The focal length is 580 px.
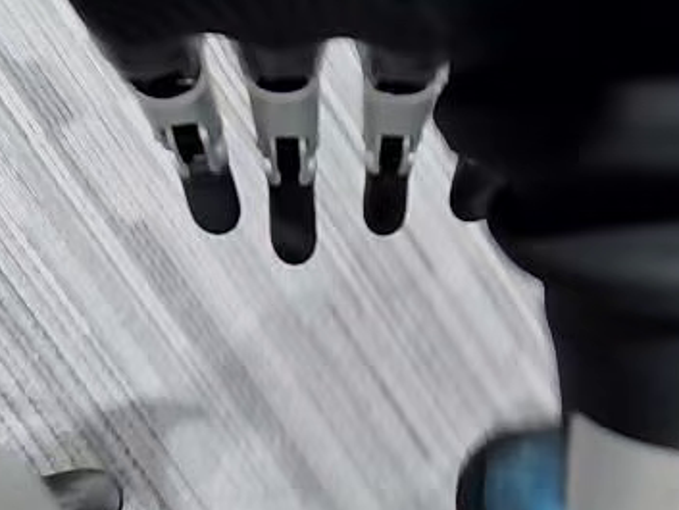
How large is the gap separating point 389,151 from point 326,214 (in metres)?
0.479

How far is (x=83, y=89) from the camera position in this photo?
59.7 centimetres

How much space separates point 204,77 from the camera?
0.459 ft

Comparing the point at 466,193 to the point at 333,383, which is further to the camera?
the point at 333,383

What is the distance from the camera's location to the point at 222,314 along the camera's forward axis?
57.1 centimetres

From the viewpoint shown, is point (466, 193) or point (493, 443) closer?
point (466, 193)

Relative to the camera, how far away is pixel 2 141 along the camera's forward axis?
0.556 meters

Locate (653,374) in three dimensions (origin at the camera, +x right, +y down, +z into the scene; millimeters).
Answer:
(28, 11, 50)

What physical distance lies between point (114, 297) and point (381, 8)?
53.2 centimetres

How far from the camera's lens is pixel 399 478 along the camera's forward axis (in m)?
0.580

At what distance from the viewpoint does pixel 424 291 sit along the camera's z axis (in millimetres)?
658

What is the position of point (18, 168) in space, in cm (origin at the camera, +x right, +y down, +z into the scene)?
(-29.0, -7.5, 55.2)

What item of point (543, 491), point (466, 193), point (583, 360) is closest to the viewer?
point (583, 360)

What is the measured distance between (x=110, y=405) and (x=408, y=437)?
0.300 metres

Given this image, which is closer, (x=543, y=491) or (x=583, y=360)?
(x=583, y=360)

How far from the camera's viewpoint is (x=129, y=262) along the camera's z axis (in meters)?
0.559

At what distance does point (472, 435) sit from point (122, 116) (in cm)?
49.2

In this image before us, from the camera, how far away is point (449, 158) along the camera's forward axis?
2.380ft

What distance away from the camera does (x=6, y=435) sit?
1.572 ft

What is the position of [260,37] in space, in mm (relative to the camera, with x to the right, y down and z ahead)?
(-9, -25, 73)

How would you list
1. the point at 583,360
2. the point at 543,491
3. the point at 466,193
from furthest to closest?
the point at 543,491
the point at 466,193
the point at 583,360

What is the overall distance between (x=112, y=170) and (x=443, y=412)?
41.9 centimetres

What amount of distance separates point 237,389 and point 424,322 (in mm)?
223
